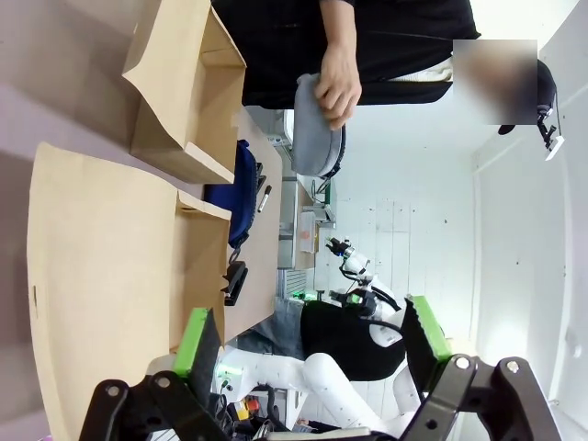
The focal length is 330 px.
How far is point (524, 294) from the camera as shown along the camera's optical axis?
7.628 feet

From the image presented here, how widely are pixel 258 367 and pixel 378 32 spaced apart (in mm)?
991

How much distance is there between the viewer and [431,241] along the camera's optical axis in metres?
3.29

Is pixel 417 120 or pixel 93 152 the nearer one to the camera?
pixel 93 152

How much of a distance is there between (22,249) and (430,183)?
11.850ft

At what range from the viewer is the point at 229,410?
101.0cm

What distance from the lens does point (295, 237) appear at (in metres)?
2.27

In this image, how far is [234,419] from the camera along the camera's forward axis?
3.359 ft

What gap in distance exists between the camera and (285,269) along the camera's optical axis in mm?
2162

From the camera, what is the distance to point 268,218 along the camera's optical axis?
3.679ft

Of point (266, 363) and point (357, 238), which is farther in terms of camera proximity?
point (357, 238)

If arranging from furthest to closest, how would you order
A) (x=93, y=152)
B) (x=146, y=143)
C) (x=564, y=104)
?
(x=564, y=104)
(x=146, y=143)
(x=93, y=152)

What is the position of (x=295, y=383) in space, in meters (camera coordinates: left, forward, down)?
(-0.005, 0.960, 0.493)

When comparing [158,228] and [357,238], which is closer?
[158,228]

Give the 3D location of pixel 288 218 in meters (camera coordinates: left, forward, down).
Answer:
(0.034, 2.305, -0.050)

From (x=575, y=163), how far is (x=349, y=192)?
88.83 inches

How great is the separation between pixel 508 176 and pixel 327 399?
2.87 m

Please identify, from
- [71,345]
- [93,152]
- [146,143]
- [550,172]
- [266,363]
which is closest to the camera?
[71,345]

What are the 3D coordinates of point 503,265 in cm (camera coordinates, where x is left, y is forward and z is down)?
(-199.0, 272.9, 37.7)

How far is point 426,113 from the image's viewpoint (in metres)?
2.94

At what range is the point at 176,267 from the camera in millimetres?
544

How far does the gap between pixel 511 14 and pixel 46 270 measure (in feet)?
9.06

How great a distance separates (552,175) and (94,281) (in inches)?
113.12
